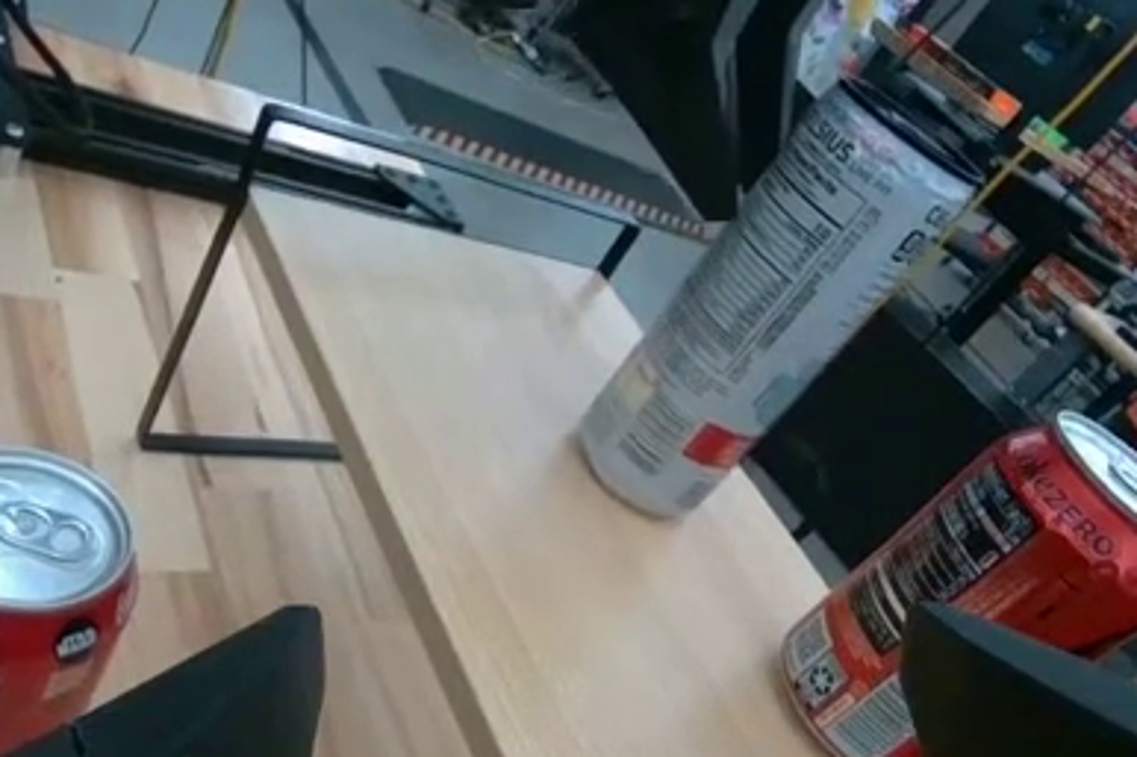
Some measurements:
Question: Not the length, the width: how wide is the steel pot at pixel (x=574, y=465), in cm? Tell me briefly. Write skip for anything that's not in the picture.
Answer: skip

Question: At which pixel can you see a silver can, and how far away, in cm? Write skip for anything that's not in the picture.
Answer: (x=764, y=304), 30.0 cm

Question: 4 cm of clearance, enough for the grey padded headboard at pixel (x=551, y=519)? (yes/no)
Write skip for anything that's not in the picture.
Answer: skip

Question: Point to a shelf, then give the depth in cm. Write skip for anything that's not in the picture.
Answer: (x=458, y=499), 31.2 cm

